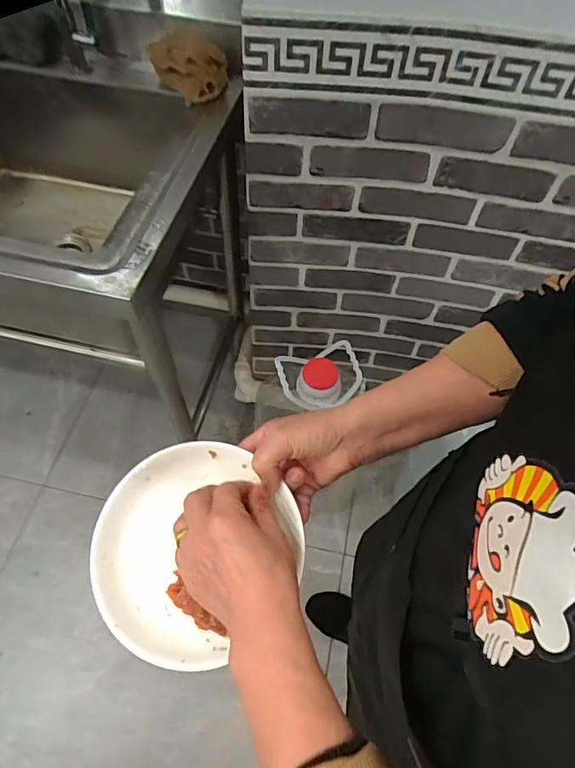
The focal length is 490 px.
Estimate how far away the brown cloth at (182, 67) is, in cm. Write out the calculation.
Endpoints: (150, 62), (227, 62)
Physical span ≈ 14.0 cm
Span in pixels = 227 - 150 = 77 px
Depth = focal length * physical span / span in pixels = 490 * 14.0 / 77 = 89.1 cm
